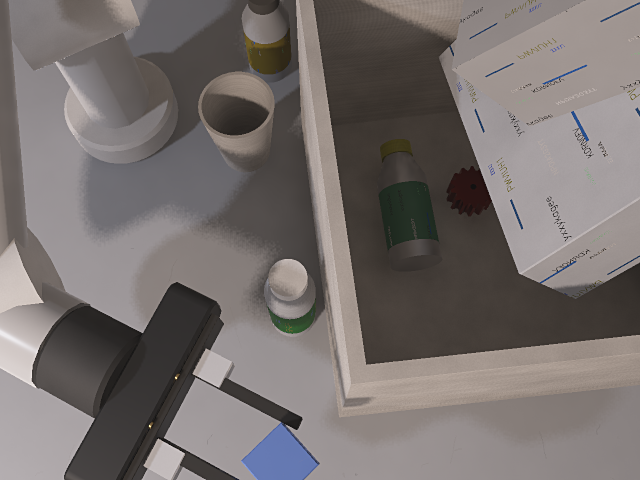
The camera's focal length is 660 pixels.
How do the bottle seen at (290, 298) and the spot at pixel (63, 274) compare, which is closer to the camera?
The bottle seen at (290, 298).

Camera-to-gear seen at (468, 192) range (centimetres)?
~63.1 cm.

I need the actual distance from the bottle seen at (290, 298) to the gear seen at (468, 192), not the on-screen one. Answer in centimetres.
~22.7 cm.

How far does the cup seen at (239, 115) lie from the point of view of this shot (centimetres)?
~65.3 cm.

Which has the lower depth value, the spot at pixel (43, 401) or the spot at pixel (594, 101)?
The spot at pixel (594, 101).

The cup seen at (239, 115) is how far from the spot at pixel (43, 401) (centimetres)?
~32.9 cm.

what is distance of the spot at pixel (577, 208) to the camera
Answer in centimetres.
~39.6 cm.

